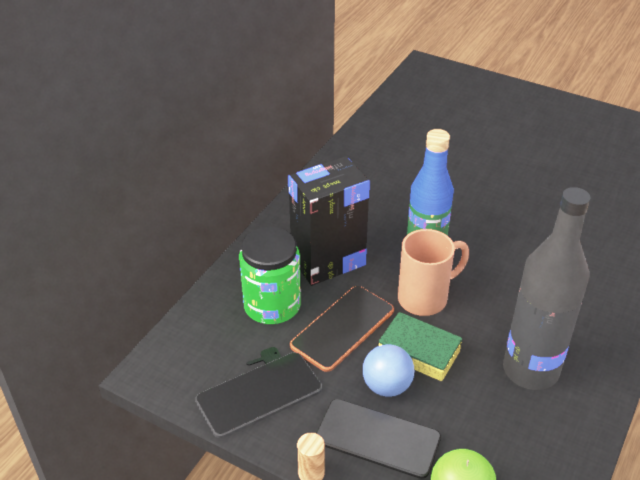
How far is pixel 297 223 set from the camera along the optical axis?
1.224 m

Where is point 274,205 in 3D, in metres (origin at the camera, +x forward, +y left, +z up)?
(1.398, 0.075, 0.057)

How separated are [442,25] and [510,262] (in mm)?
2389

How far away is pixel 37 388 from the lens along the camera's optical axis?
4.385 feet

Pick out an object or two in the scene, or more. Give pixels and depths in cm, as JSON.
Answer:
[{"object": "mug", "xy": [428, 279], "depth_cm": 116.9}, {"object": "ball", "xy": [388, 370], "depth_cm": 107.1}]

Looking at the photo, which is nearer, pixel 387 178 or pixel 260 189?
pixel 387 178

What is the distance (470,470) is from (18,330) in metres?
0.690

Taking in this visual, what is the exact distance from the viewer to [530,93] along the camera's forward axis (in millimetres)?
1641

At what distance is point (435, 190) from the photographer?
1.182 meters

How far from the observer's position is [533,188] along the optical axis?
1429 mm

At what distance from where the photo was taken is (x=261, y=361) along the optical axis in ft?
3.796

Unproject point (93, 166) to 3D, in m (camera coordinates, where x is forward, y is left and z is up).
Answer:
(1.274, 0.339, 0.110)

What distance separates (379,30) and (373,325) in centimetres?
247.7

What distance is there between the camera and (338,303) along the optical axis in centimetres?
122.5

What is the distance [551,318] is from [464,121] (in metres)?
0.630

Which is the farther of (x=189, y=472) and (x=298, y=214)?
(x=189, y=472)

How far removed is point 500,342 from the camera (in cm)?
118.1

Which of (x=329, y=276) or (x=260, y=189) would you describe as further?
(x=260, y=189)
